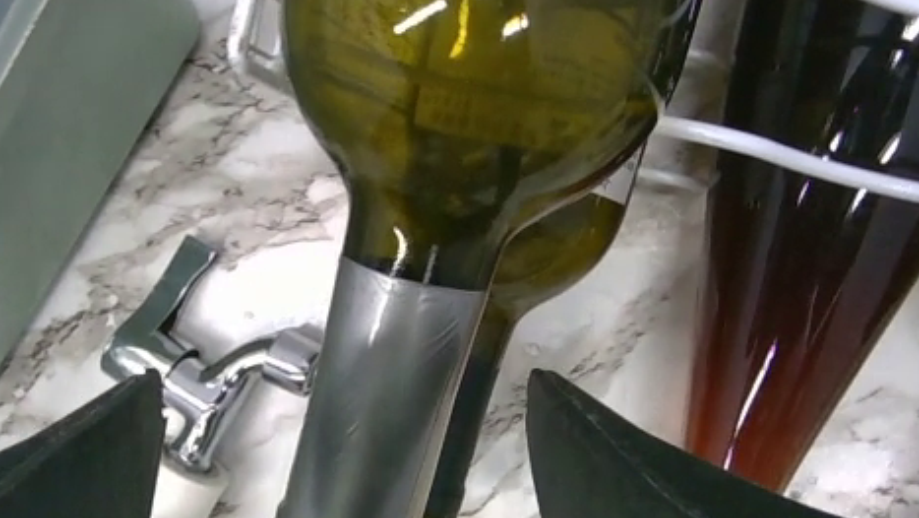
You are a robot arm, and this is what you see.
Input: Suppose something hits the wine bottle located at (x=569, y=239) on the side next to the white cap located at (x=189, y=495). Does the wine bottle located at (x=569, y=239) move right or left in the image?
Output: right
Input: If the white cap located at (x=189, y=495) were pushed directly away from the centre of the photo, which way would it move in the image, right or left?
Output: left
